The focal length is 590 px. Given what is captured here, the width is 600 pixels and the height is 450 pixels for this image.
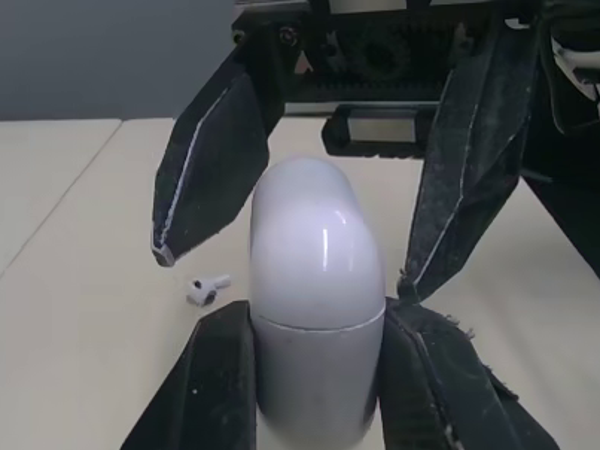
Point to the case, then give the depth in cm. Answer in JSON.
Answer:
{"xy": [308, 301], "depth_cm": 8.0}

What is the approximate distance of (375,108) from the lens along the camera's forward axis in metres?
0.158

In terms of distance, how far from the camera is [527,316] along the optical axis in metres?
0.340

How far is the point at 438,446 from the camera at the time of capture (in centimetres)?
6.4

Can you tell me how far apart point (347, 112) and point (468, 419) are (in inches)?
4.30

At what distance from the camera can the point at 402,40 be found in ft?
0.488

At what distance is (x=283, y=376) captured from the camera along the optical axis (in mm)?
83

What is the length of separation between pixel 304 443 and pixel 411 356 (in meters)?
0.024

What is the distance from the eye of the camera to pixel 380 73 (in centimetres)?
15.6

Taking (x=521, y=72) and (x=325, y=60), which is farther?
(x=325, y=60)

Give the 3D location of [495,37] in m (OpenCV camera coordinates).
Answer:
(0.043, -0.041, 0.136)

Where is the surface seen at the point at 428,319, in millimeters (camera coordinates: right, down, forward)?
(18, 14, 83)

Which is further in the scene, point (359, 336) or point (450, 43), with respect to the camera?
point (450, 43)

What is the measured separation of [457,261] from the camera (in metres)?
0.102

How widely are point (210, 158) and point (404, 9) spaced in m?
0.058

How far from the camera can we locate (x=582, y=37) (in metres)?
0.281

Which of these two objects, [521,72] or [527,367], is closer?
[521,72]

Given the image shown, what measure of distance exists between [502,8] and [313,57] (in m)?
0.047
